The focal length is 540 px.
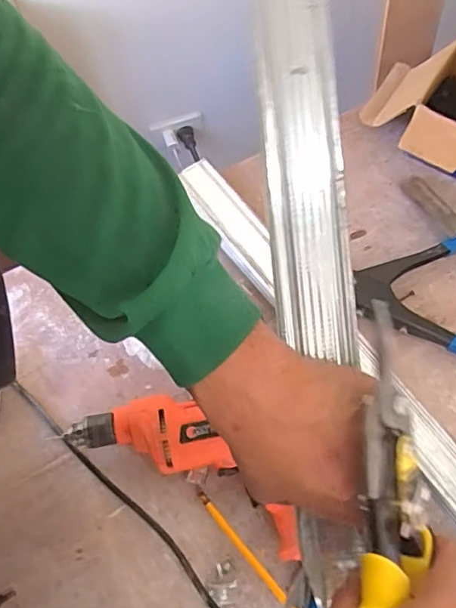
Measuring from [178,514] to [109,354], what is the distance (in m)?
0.190

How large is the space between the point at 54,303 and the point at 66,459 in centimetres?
18.4

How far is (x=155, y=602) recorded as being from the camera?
0.520 meters

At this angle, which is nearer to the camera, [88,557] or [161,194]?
[161,194]

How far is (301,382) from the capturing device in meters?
0.293

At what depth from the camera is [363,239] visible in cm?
65.4

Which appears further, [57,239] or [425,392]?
[425,392]

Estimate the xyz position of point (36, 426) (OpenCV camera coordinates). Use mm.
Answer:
(-208, 134, 591)

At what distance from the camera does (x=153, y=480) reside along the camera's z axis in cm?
57.1

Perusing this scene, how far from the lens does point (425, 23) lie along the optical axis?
0.862 m

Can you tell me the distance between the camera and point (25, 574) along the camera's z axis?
21.07 inches

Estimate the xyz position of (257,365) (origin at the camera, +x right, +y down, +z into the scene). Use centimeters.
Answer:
(1.5, 3.3, 28.2)

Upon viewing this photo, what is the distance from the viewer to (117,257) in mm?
254

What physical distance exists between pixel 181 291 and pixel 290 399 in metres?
0.087

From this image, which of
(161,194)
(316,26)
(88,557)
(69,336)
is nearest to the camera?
(161,194)

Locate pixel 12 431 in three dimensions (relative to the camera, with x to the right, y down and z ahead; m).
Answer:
(-0.234, 0.140, 0.592)

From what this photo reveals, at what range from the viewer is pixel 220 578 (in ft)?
1.714

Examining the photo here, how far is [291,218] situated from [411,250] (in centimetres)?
35.0

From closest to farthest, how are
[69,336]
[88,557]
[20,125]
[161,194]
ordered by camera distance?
[20,125] → [161,194] → [88,557] → [69,336]

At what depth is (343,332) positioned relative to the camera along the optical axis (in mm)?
350

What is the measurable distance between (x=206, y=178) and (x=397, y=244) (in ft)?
0.813

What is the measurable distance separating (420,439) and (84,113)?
0.414 metres

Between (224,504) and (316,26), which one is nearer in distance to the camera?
(316,26)
